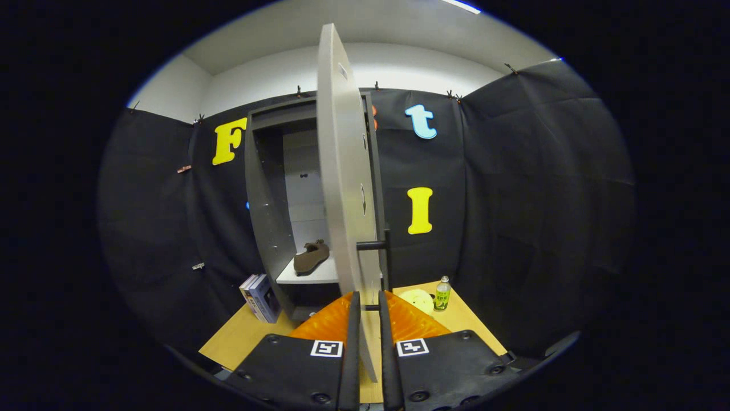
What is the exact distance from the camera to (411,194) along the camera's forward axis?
3.282 feet

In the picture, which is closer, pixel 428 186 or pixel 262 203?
pixel 262 203

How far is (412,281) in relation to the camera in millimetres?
1099

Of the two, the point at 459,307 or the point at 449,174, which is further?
the point at 449,174

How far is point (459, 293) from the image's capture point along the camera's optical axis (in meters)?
1.125

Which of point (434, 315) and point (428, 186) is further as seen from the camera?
point (428, 186)

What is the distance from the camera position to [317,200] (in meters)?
0.739

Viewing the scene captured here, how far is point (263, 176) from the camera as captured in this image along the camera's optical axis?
20.41 inches

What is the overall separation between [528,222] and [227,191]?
156.5 centimetres

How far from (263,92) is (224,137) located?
1.304 feet

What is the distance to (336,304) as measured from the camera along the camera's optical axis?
0.370 ft

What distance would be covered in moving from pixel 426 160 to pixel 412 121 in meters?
0.273

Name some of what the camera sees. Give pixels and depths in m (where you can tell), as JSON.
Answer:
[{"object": "green bottle", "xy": [442, 293], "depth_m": 0.638}, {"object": "orange mat", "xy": [325, 322], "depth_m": 0.088}, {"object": "grey shoe cabinet", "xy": [263, 200], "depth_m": 0.517}, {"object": "white shelf", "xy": [315, 277], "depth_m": 0.535}, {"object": "black bar handle", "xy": [386, 257]}, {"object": "wooden table", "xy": [239, 342]}]

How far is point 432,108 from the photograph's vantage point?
0.920 m

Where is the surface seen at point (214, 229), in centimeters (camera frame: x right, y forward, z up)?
(-89.9, 80.6, -11.2)

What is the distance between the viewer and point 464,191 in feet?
3.382

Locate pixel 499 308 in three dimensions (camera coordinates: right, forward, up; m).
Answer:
(0.786, 0.771, -0.661)

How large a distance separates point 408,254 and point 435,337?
103.9cm
